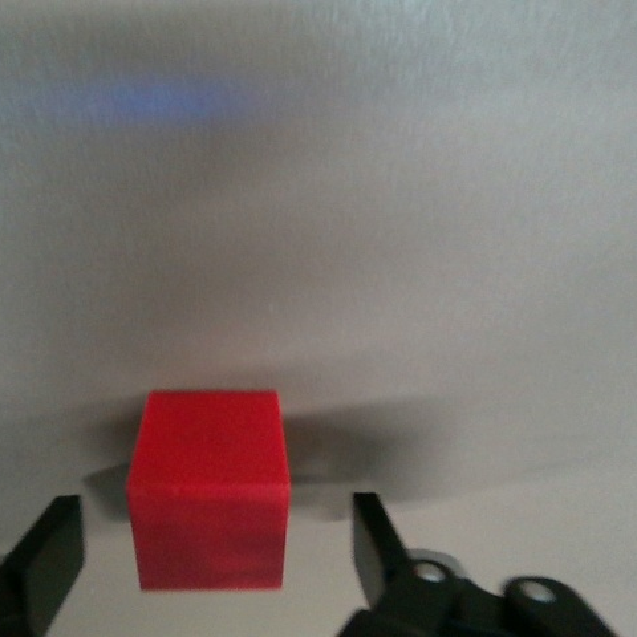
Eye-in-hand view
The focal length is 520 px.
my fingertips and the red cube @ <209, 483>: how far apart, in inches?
approx 2.2 inches
